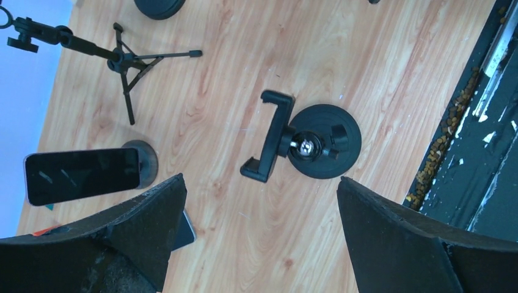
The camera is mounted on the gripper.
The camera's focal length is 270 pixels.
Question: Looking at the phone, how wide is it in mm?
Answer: 68

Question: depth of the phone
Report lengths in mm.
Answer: 377

